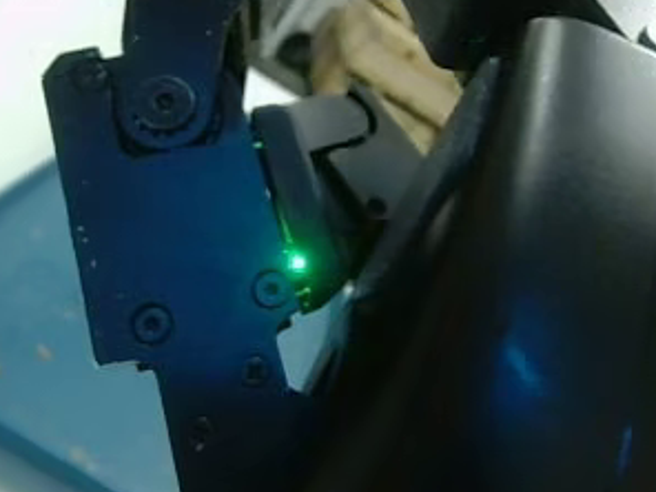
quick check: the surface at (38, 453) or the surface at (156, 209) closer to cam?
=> Looks like the surface at (156, 209).
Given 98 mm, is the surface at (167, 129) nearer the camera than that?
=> yep
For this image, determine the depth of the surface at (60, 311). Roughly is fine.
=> I'd estimate 258 mm.
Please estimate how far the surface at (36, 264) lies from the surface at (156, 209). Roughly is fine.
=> approx 216 mm
